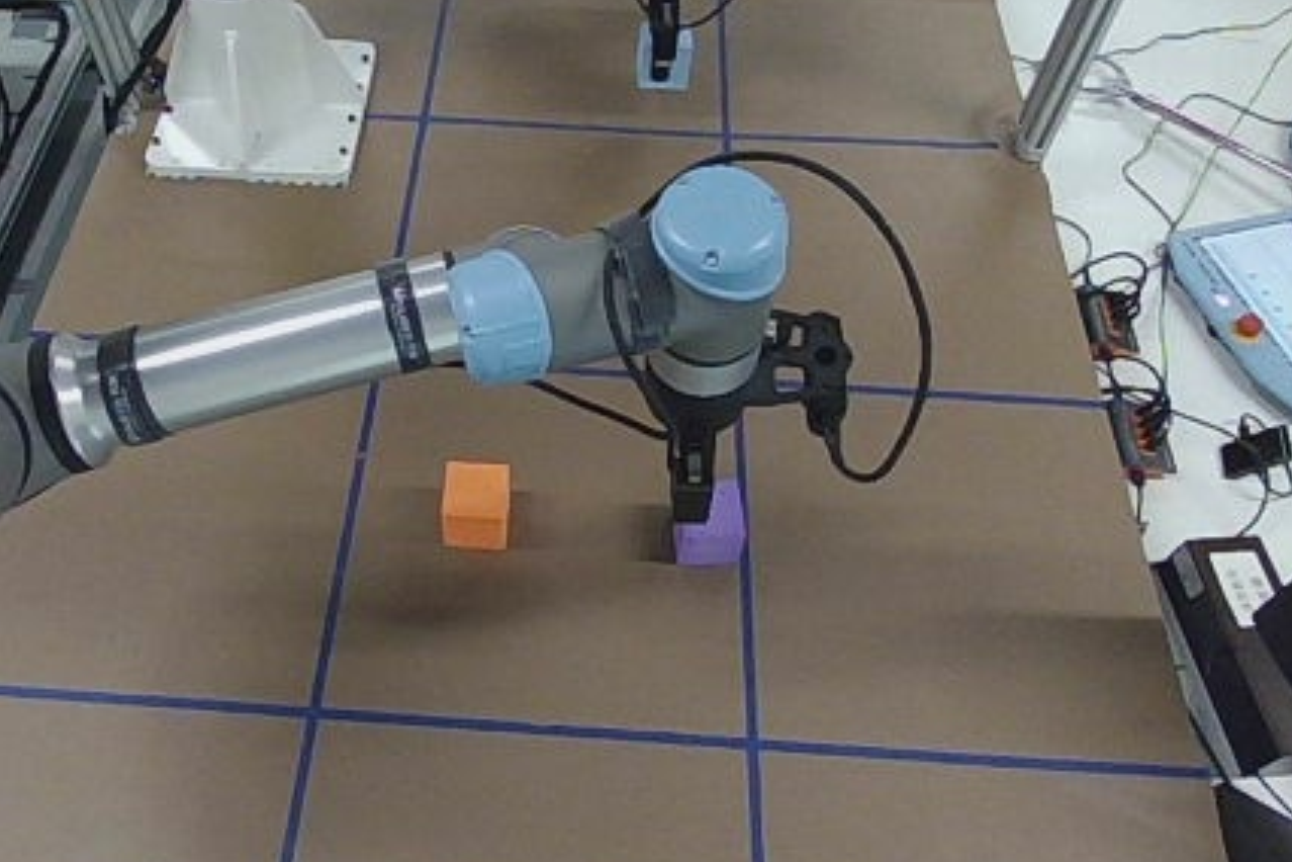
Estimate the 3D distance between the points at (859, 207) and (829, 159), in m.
0.09
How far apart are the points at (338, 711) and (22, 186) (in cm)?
188.0
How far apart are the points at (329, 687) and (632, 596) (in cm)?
29.9
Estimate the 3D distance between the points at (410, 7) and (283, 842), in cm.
114.8
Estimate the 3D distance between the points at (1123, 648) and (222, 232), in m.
1.07
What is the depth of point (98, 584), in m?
1.09
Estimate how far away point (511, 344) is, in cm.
62.5
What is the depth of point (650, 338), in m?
0.64
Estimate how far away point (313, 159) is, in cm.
140.7
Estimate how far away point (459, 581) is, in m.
1.09
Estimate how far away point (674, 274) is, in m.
0.62
